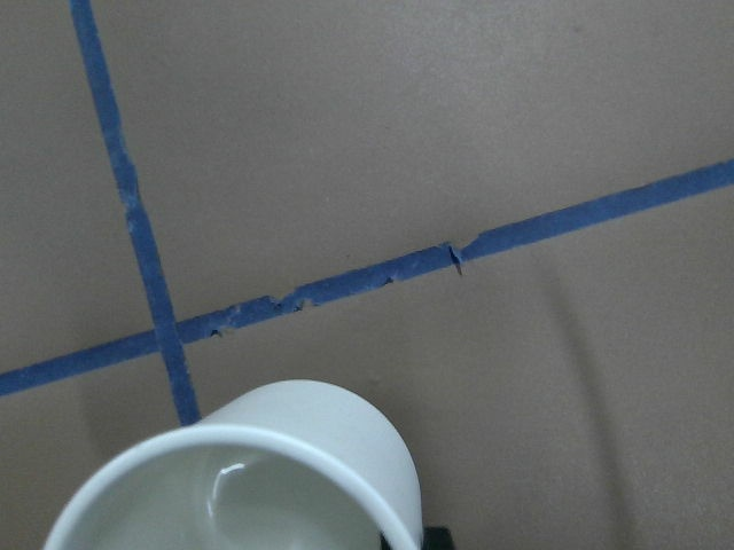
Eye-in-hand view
**Question:** Say the depth of point <177, 31>.
[A] 9.1 in [B] 33.6 in [C] 17.5 in [D] 64.6 in
**Answer:** [A]

**Question:** Estimate how far from the lens point <242, 248> is.
[A] 8.8 in [B] 5.7 in
**Answer:** [A]

**Question:** Tell me the distance from the camera to point <158, 270>.
[A] 8.9 in [B] 16.6 in
**Answer:** [A]

**Question:** Work out how far point <529, 398> is from the camera's viewpoint.
[A] 17.9 in [B] 8.3 in [C] 83.8 in [D] 38.8 in
**Answer:** [B]

